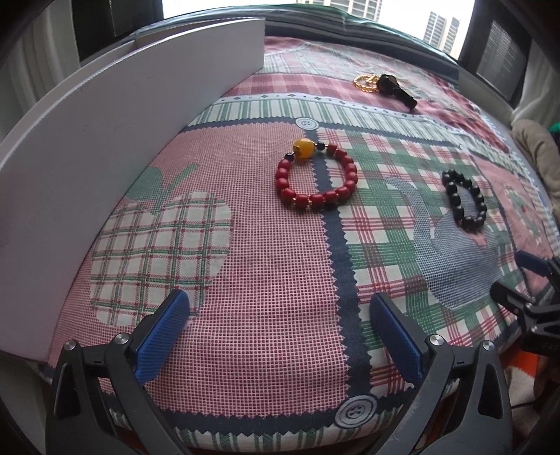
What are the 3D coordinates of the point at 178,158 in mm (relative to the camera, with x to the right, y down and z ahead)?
(-86, -64, 166)

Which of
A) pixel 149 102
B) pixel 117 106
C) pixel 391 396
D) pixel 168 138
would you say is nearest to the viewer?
pixel 391 396

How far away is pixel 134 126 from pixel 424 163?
0.904 feet

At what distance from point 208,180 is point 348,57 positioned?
0.496 m

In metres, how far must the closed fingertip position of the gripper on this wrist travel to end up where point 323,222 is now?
0.051

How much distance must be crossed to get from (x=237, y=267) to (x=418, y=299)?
11.1cm

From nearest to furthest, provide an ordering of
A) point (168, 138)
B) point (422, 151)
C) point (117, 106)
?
point (117, 106) → point (168, 138) → point (422, 151)

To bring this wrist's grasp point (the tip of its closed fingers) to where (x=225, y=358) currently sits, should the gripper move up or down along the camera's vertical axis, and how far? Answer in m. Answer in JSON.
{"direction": "down", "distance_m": 0.027}

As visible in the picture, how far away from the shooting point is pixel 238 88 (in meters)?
0.245

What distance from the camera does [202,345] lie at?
0.309ft

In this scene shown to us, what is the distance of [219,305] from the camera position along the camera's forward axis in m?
0.106

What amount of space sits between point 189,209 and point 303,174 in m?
0.088

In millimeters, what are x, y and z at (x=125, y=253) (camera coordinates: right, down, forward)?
(-103, 15, 119)

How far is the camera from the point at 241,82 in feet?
0.850

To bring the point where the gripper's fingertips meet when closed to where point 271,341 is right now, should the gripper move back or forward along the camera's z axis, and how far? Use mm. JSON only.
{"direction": "back", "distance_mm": 33}

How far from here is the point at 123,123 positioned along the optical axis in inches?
4.52

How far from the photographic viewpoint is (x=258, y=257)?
0.123m

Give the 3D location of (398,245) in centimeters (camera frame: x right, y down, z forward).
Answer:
(8.1, 0.9, 13.1)

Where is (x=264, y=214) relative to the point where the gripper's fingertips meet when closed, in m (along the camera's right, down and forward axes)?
(-0.009, -0.046, 0.009)

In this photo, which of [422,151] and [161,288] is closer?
[161,288]

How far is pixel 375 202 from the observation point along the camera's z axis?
0.152 metres

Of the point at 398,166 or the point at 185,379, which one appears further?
the point at 398,166

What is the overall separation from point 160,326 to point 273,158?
14.3 cm

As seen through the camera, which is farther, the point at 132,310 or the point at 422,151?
the point at 422,151

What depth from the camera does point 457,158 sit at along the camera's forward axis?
19.7 cm

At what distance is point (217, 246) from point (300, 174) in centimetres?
8.4

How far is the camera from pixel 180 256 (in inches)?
4.72
